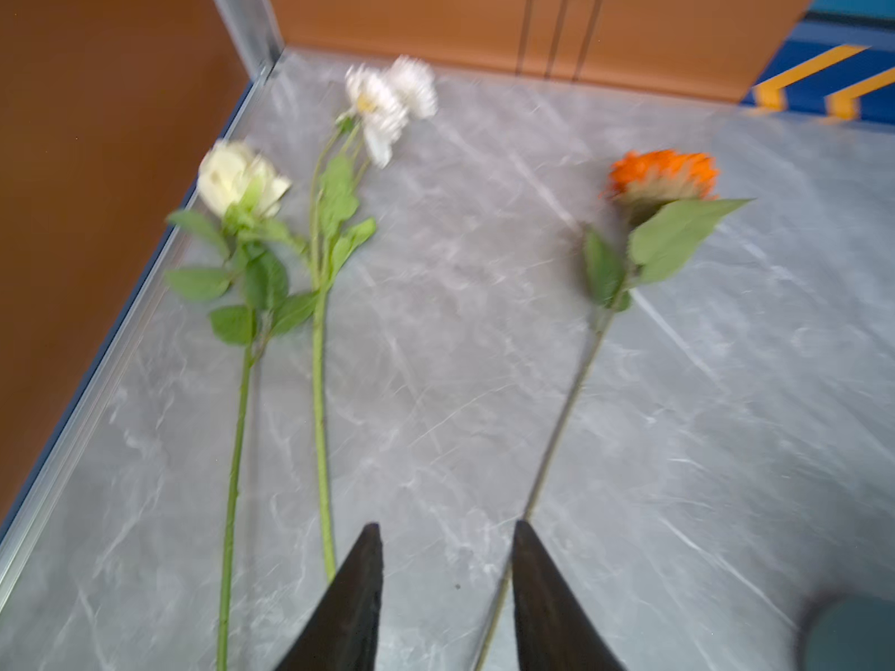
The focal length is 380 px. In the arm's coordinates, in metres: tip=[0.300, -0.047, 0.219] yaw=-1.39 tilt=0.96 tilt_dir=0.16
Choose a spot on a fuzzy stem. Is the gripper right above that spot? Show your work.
Fuzzy stem: pixel (250, 359)
Where the gripper would land: (438, 545)
Error right in the picture ~ -0.154 m
Error up in the picture ~ 0.128 m
Picture right, in the arm's axes = (cos(yaw), sin(yaw)) = (cos(-1.39), sin(-1.39)) = (0.180, -0.984)
Picture up, in the arm's axes = (-sin(yaw), cos(yaw)) = (0.984, 0.180)
Move = error right * picture right + error up * picture up = -0.154 * (0.180, -0.984) + 0.128 * (0.984, 0.180) = (0.098, 0.175) m
Goal = tip + move = (0.300, -0.047) + (0.098, 0.175) = (0.398, 0.128) m
Distance to move = sqrt(0.098**2 + 0.175**2) = 0.201 m
Lined up (within 0.02 m)? 0.201 >= 0.02, so no
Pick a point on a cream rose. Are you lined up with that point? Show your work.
Cream rose: pixel (231, 166)
Where the gripper would land: (438, 545)
Error right in the picture ~ -0.185 m
Error up in the picture ~ 0.283 m
Picture right, in the arm's axes = (cos(yaw), sin(yaw)) = (cos(-1.39), sin(-1.39)) = (0.180, -0.984)
Picture up, in the arm's axes = (-sin(yaw), cos(yaw)) = (0.984, 0.180)
Move = error right * picture right + error up * picture up = -0.185 * (0.180, -0.984) + 0.283 * (0.984, 0.180) = (0.245, 0.233) m
Goal = tip + move = (0.300, -0.047) + (0.245, 0.233) = (0.545, 0.186) m
Distance to move = sqrt(0.245**2 + 0.233**2) = 0.338 m
Lined up (within 0.02 m)? 0.338 >= 0.02, so no
